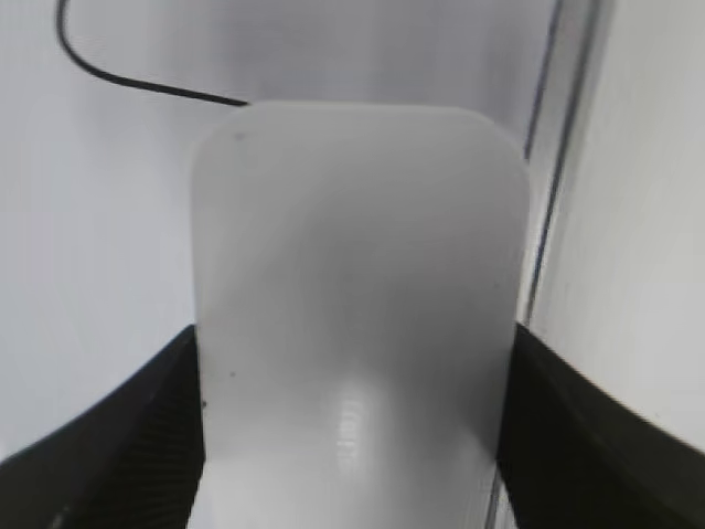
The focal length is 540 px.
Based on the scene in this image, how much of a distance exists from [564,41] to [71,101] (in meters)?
0.16

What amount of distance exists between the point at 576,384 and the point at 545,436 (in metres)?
0.01

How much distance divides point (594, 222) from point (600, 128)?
1.33 inches

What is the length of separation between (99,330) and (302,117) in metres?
0.14

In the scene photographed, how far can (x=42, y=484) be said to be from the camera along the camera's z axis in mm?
66

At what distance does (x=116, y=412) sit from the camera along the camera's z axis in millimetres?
83

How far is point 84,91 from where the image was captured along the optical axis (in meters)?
0.17

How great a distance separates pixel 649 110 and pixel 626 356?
9.5cm

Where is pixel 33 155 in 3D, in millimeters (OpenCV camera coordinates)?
(-101, -35, 172)

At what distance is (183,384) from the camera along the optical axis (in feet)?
0.32

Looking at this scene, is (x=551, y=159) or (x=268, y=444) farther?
(x=551, y=159)

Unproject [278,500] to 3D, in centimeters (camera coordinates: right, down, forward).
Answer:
(-1.5, 4.8, 11.3)

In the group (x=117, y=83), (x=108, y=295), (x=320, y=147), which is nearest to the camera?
(x=320, y=147)

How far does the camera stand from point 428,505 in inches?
4.45

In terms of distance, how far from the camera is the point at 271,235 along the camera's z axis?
9.7 cm

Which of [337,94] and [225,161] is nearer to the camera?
[225,161]

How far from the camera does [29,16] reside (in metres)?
0.16

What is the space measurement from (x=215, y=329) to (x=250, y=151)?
0.113ft

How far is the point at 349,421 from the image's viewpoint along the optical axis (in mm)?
106

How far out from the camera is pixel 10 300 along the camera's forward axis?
0.616 ft

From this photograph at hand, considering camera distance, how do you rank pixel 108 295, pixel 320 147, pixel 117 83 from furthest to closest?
1. pixel 108 295
2. pixel 117 83
3. pixel 320 147

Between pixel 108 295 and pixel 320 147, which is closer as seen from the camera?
pixel 320 147

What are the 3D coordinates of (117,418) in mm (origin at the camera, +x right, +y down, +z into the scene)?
(-35, 23, 82)
